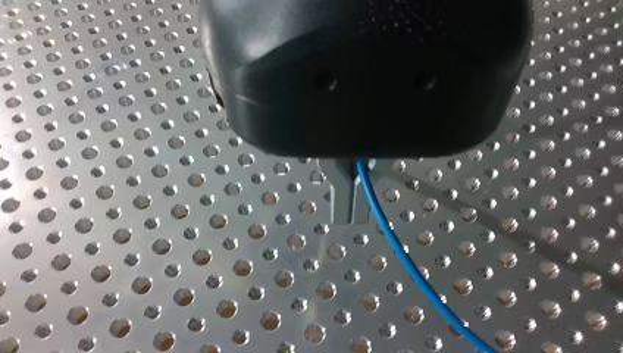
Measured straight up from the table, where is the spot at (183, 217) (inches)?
0.0 inches

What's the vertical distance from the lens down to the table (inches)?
7.7 inches

